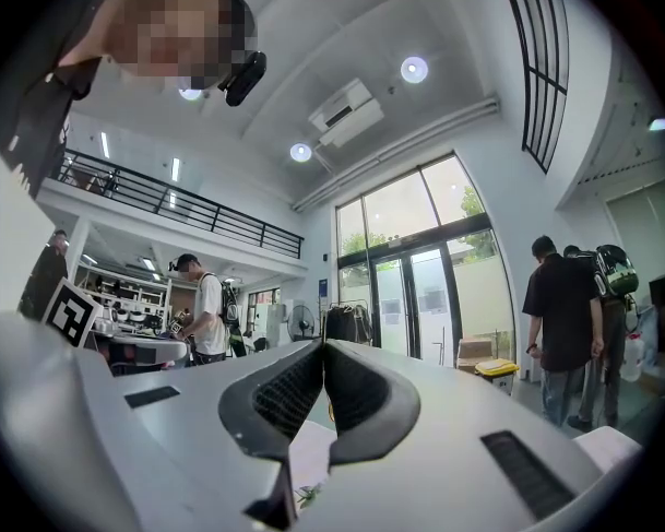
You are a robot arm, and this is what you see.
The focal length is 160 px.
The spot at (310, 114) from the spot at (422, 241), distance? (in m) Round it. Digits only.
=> 3.9
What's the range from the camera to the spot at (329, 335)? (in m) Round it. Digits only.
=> 3.2
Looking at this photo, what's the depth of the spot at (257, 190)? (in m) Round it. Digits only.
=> 4.1
